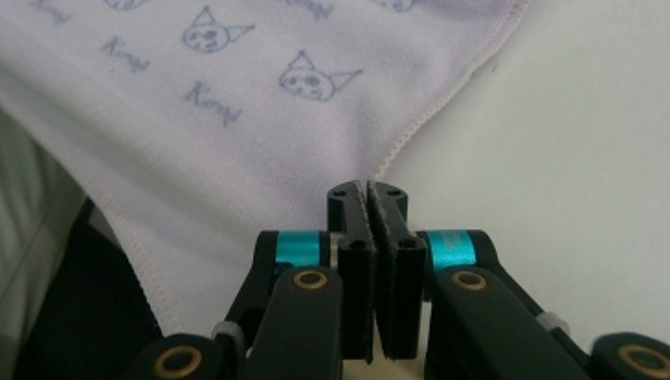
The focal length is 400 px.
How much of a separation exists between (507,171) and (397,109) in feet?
0.136

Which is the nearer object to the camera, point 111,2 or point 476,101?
point 476,101

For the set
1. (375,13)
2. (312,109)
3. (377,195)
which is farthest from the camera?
(375,13)

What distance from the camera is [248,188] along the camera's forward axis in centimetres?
11.4

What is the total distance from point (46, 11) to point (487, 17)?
0.623ft

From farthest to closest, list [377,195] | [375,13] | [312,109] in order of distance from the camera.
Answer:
[375,13], [312,109], [377,195]

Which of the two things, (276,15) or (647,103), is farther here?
(276,15)

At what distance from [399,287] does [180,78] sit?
115 millimetres

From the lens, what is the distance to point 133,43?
16.2 cm

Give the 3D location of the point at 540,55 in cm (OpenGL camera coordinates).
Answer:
(7.7, 5.0, -15.3)

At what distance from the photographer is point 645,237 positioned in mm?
118

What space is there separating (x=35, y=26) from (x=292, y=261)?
17.5cm

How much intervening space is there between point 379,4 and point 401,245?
0.122 metres

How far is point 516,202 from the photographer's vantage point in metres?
0.126

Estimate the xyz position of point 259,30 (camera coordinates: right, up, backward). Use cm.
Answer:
(-3.0, 6.4, -16.0)

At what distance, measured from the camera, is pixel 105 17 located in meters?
0.171

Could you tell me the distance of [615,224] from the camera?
121mm

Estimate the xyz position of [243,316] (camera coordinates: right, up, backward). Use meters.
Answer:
(-0.016, -0.022, -0.068)

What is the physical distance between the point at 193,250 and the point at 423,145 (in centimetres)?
7.3

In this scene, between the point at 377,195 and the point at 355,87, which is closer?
the point at 377,195

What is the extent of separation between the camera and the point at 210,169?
117mm

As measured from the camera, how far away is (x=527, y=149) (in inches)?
5.31

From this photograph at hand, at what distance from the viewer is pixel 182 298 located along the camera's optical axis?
106 millimetres
